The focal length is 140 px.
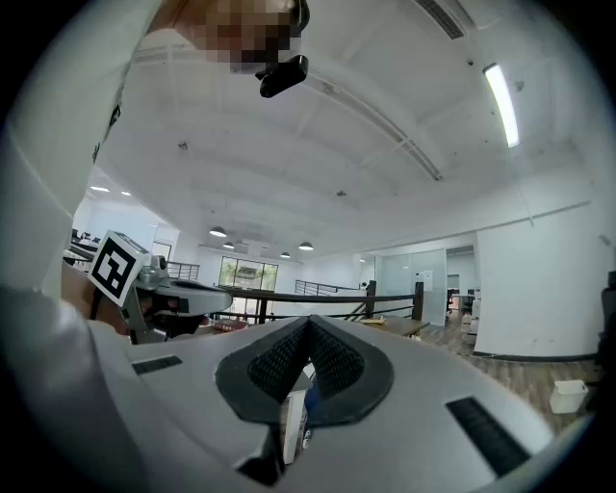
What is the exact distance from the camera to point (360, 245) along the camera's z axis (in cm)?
466.3

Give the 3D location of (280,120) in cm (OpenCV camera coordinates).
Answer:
(-51.5, -222.1, 209.7)

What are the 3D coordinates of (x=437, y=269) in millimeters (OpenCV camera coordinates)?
(4185, 780, 3814)

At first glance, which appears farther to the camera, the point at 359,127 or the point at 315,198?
the point at 315,198

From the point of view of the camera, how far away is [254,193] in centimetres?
447.3

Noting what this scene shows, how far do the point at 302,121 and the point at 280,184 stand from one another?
2.05m

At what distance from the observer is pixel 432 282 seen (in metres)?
3.87

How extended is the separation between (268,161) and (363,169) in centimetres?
228.0

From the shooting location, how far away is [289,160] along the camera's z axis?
309.6 centimetres

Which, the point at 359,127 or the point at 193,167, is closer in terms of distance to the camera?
the point at 359,127

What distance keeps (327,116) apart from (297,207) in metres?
3.40

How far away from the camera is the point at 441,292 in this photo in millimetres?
3542

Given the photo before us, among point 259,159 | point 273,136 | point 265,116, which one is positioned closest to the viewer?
point 265,116

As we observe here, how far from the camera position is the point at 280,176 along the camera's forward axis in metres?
3.69

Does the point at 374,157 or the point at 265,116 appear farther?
the point at 374,157

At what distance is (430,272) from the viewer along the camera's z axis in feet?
13.13

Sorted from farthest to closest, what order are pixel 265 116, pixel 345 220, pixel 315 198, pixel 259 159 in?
1. pixel 345 220
2. pixel 315 198
3. pixel 259 159
4. pixel 265 116

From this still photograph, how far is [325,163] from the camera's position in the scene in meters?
3.07

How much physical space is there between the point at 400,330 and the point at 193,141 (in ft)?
16.41

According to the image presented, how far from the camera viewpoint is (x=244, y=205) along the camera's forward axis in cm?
509.9

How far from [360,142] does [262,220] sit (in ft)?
16.78

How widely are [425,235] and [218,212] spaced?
7.27m

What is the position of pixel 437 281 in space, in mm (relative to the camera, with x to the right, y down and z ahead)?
(4144, 1179, 3733)
